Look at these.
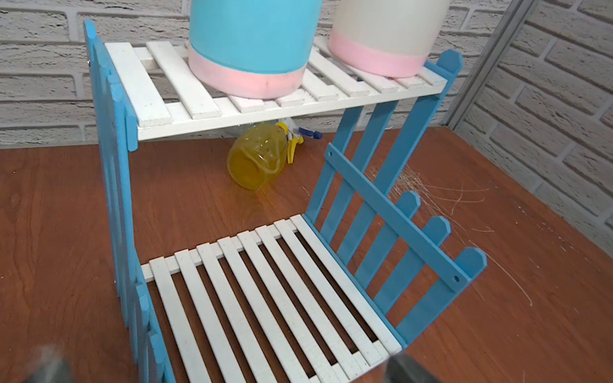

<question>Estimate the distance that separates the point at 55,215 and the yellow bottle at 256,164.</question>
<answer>31.0 centimeters</answer>
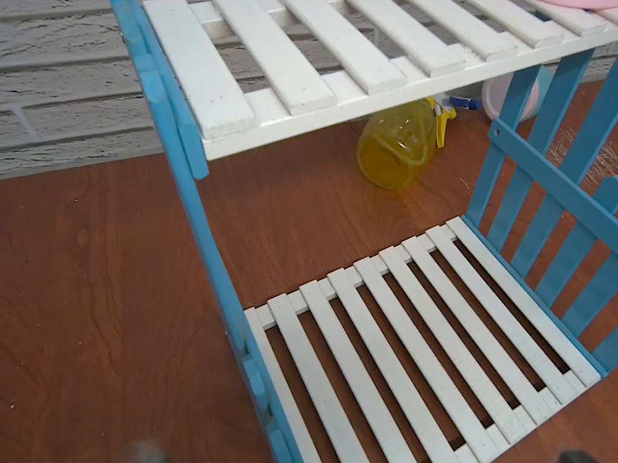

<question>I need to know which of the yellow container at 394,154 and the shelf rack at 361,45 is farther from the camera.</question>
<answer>The yellow container</answer>
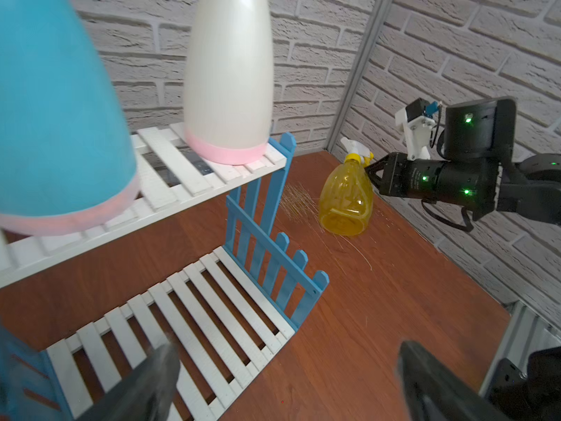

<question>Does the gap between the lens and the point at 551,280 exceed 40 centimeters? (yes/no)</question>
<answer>Yes</answer>
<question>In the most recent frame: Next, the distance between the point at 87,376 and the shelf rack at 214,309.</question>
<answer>17.3 centimeters</answer>
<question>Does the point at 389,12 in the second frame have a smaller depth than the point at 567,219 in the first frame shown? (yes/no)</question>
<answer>Yes</answer>
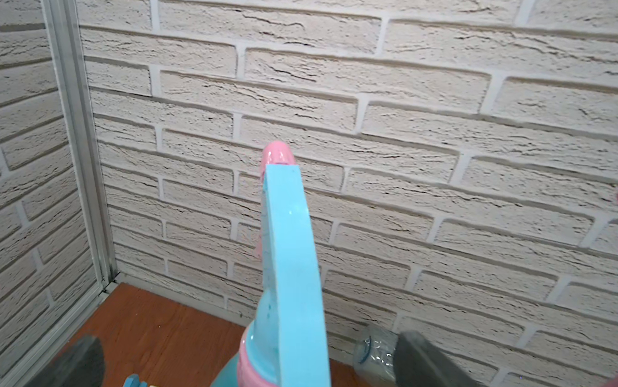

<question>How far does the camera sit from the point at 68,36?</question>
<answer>42.2 centimeters</answer>
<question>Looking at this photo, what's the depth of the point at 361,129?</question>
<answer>44.6 centimeters</answer>
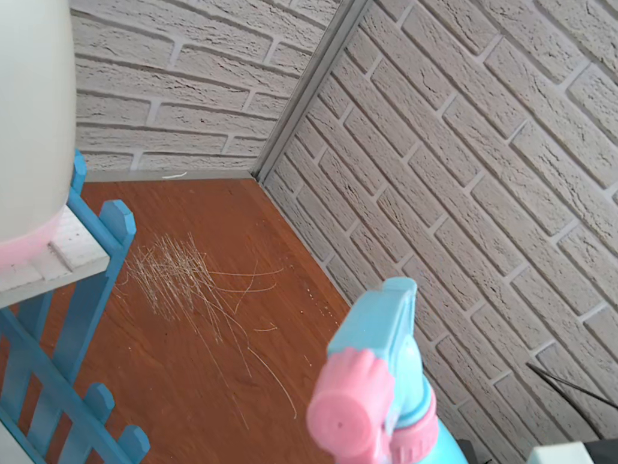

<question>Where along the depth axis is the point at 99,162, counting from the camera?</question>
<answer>67.1 centimeters</answer>
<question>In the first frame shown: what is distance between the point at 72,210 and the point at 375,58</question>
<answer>43.2 centimeters</answer>
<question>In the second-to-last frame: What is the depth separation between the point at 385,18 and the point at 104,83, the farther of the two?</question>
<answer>8.2 centimeters</answer>
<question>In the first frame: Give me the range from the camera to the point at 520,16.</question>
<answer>84.6 centimeters</answer>
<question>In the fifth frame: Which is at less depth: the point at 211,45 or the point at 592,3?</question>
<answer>The point at 592,3</answer>
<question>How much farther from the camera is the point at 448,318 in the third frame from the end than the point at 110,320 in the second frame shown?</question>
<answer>8.3 centimeters</answer>
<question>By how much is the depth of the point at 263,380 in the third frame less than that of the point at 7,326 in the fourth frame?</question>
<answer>8.3 centimeters</answer>
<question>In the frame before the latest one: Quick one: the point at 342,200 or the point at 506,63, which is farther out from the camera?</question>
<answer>The point at 342,200</answer>
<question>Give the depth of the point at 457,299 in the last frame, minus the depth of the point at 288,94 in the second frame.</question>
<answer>52.8 centimeters</answer>
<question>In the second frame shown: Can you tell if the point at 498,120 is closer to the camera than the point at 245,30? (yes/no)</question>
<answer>No</answer>
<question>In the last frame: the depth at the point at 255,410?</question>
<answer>52.0 centimeters</answer>
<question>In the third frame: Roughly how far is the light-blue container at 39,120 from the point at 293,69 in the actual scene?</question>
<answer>63.9 centimeters</answer>
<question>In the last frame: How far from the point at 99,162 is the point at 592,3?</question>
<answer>72.8 centimeters</answer>
